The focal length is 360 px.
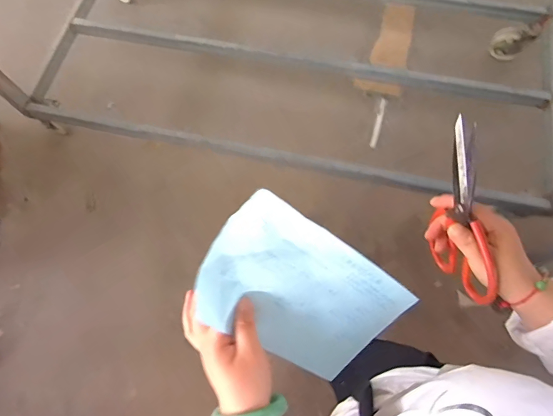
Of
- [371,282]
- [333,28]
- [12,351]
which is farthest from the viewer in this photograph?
[333,28]

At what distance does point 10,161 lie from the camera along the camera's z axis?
56.46 inches

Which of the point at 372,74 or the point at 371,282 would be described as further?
the point at 372,74

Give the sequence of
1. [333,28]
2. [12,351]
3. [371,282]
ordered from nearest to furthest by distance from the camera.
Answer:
[371,282] < [12,351] < [333,28]

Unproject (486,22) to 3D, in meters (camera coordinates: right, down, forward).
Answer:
(0.792, -0.700, 1.365)

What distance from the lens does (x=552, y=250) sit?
1.23m

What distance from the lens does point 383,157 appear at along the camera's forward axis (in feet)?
4.85

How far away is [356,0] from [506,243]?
143.5 cm

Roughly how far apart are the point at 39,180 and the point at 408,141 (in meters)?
1.47

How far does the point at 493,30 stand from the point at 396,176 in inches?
28.53

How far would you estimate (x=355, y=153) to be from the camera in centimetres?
153.2

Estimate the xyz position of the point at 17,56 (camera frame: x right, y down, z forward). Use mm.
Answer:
(-1265, -739, 1769)

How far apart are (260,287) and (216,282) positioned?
4.6 cm

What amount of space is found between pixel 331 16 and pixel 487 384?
5.109 feet

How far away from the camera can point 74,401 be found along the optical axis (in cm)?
123.3

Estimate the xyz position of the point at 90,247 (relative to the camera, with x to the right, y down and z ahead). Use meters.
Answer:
(-0.708, 0.151, 1.377)

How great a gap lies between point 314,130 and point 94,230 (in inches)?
38.65

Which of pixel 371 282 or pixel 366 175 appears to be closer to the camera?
pixel 371 282

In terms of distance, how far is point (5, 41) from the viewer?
1.71 m

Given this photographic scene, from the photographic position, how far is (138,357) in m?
1.23

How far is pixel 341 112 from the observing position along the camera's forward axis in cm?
149.2

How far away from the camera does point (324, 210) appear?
1368 mm
